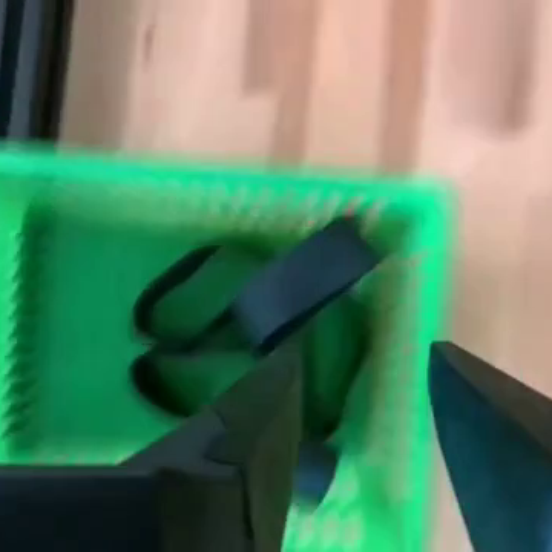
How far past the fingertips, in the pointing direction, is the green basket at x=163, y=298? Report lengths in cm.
7.3 centimetres.

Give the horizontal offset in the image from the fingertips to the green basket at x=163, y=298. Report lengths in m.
Left 0.071 metres.

